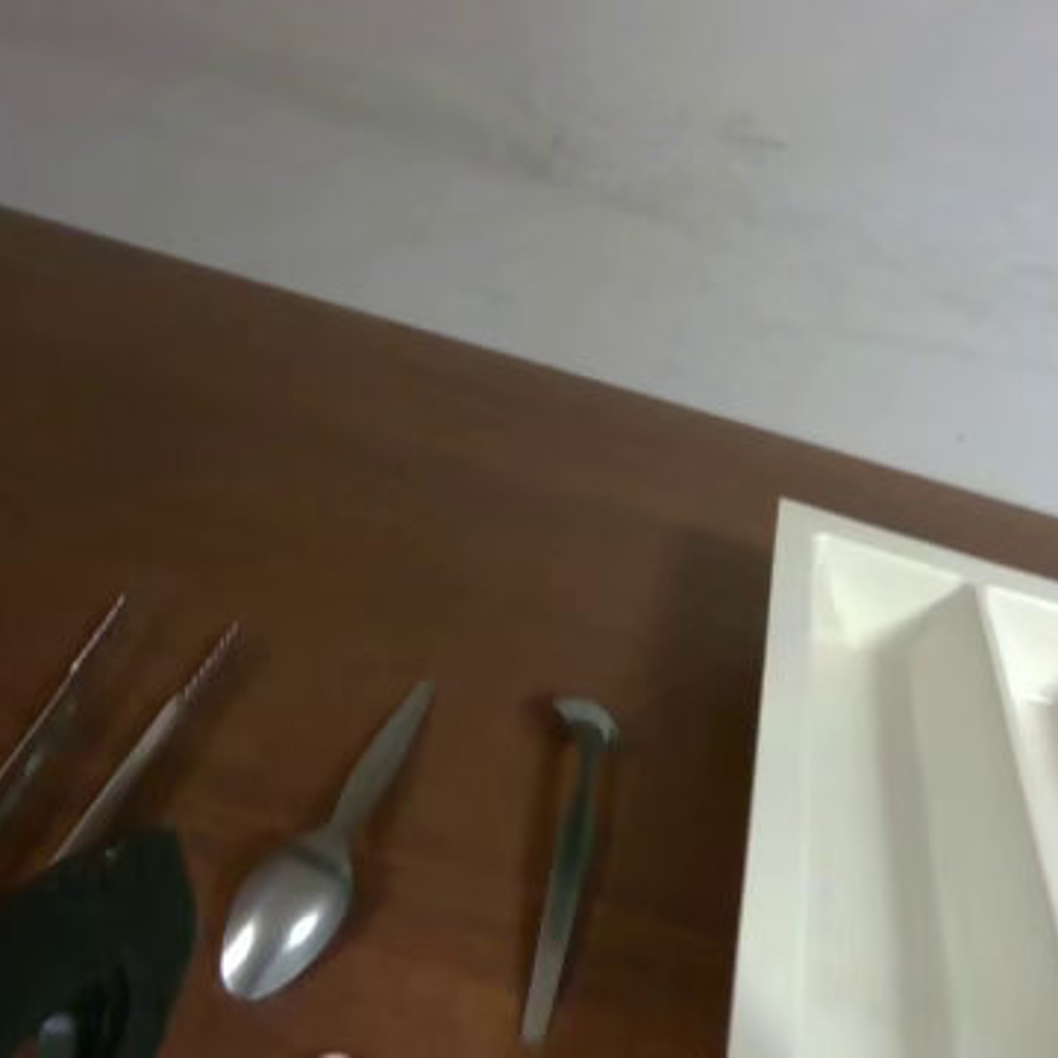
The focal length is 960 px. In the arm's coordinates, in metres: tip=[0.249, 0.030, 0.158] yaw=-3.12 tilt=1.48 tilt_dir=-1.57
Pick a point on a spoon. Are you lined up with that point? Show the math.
Spoon: pixel (298, 891)
Going straight down, the gripper lands: below the picture
Error right in the picture ≈ -0.057 m
Error up in the picture ≈ 0.105 m
Picture right, in the arm's axes = (cos(yaw), sin(yaw)) = (cos(-3.12), sin(-3.12)) = (-1.000, -0.022)
Picture up, in the arm's axes = (-sin(yaw), cos(yaw)) = (0.022, -1.000)
Move = error right * picture right + error up * picture up = -0.057 * (-1.000, -0.022) + 0.105 * (0.022, -1.000) = (0.059, -0.104) m
New position = tip + move = (0.249, 0.030) + (0.059, -0.104) = (0.308, -0.074) m
Distance to move = sqrt(0.059^2 + (-0.104)^2) = 0.120 m
Lined up (within 0.02 m)? 0.120 >= 0.02, so no
